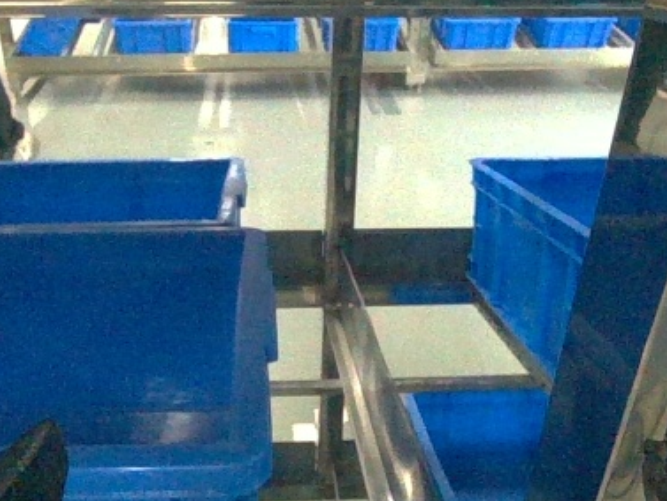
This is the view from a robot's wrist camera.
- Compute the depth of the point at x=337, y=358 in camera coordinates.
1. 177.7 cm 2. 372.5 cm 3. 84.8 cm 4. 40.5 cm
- 3. 84.8 cm
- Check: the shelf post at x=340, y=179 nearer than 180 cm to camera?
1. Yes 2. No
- 1. Yes
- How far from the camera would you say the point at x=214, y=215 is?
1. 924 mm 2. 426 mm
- 1. 924 mm
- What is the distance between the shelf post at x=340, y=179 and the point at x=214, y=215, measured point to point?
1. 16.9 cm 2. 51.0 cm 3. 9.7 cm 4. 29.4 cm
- 1. 16.9 cm
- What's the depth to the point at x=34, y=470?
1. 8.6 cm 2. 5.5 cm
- 1. 8.6 cm
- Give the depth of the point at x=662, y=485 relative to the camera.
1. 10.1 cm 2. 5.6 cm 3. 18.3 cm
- 1. 10.1 cm
